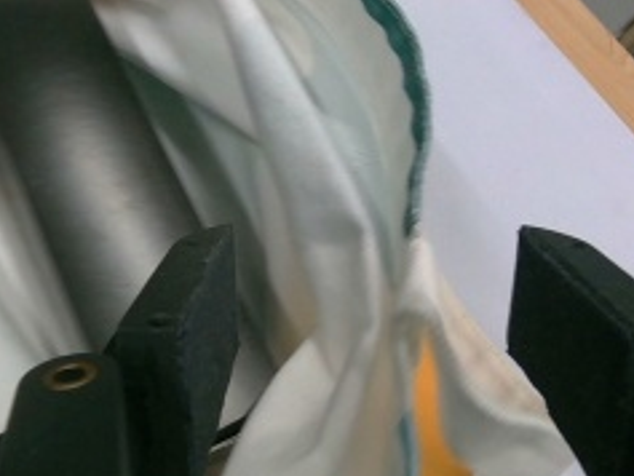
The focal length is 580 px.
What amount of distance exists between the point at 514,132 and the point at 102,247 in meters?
0.246

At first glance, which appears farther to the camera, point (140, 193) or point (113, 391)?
point (140, 193)

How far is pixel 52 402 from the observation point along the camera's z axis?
0.062m

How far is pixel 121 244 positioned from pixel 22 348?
2.31 inches

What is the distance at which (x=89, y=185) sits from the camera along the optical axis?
0.188m

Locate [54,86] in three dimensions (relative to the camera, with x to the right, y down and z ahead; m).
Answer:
(-0.091, -0.052, 0.201)

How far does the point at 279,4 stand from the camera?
206mm

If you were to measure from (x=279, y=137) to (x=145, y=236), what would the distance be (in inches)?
2.07

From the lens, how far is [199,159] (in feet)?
0.833

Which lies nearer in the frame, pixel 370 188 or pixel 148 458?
pixel 148 458

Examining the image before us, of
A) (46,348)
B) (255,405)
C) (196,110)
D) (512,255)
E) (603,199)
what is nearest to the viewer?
(255,405)

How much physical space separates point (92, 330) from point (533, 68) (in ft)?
1.028

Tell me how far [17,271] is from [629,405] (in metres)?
0.217

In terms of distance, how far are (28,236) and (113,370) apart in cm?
16.7

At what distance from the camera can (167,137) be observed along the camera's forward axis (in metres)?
0.255

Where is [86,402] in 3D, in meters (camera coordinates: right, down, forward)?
(-0.024, 0.017, 0.062)

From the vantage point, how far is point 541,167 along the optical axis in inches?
12.86

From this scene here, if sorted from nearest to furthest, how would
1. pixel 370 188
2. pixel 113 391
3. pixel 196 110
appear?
pixel 113 391 < pixel 370 188 < pixel 196 110

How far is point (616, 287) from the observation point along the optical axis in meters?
0.078

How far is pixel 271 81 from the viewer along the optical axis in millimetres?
188

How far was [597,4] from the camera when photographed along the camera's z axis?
1.339 meters

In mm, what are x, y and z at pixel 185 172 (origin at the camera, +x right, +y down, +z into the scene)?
(-57, -29, 253)

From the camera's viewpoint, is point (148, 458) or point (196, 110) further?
point (196, 110)
